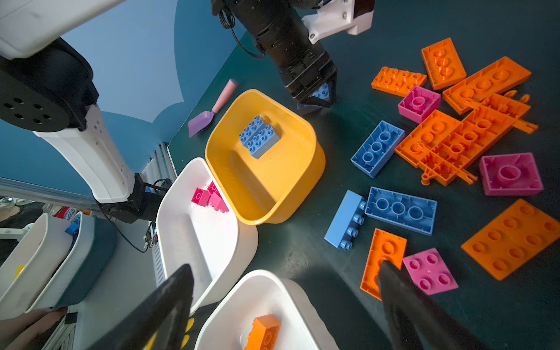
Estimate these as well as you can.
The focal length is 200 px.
With pixel x growing to the right, is the x of the pink handle minus the x of the blue brick located at (376, 151) positive or negative?
A) positive
B) negative
B) negative

If I tell someone standing where the camera is to look left of the pink trowel to find the blue brick located at (376, 151), is that correct advice?
A) yes
B) no
B) no

If the blue brick located at (376, 151) and the pink trowel were towed in a line straight toward the camera, would the blue brick located at (376, 151) be in front?
A) yes
B) no
A) yes

